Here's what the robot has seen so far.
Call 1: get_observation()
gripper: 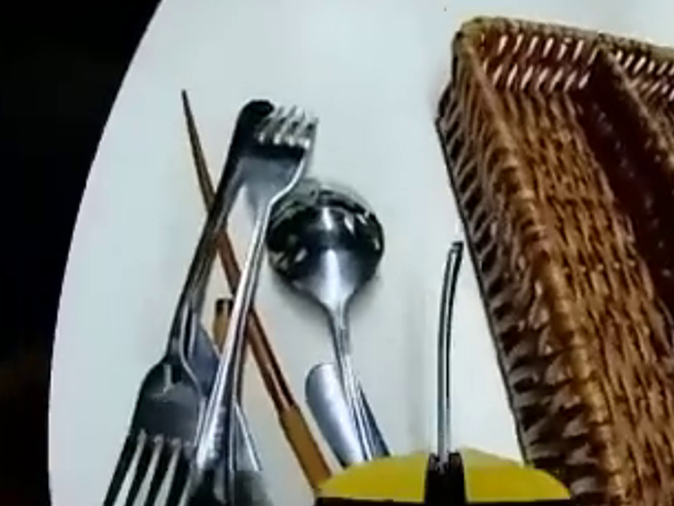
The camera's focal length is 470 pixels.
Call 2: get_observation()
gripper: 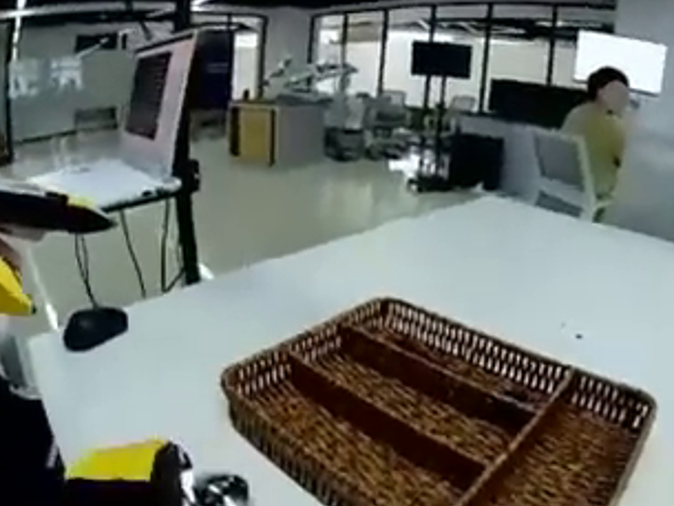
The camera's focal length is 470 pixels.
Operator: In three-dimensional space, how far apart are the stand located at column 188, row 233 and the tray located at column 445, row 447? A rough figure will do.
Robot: 73 cm
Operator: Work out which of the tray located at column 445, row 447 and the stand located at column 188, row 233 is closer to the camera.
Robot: The tray
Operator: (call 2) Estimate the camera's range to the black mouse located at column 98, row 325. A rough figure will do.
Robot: 57 cm
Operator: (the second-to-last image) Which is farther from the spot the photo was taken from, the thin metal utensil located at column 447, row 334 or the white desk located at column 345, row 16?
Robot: The white desk
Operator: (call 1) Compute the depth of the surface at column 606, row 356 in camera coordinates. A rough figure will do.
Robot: 16 cm
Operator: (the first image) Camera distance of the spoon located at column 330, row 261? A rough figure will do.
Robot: 17 cm
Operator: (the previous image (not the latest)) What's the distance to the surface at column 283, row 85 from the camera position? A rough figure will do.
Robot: 24 cm
